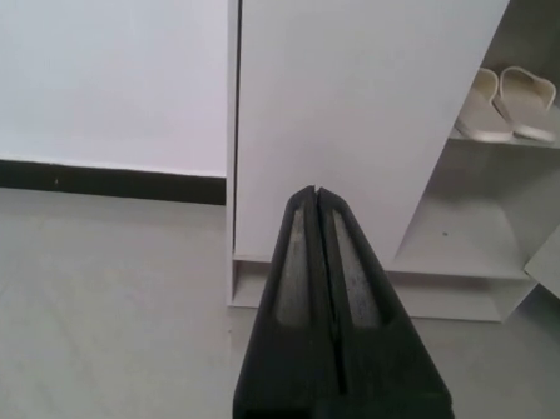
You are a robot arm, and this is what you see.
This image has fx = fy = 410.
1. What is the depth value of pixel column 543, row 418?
Around 58.2 cm.
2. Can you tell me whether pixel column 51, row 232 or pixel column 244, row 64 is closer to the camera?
Pixel column 244, row 64.
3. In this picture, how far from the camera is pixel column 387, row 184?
Around 47.2 cm.
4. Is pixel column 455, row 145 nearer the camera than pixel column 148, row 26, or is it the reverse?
Pixel column 148, row 26.
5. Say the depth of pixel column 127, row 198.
Around 77.3 cm.
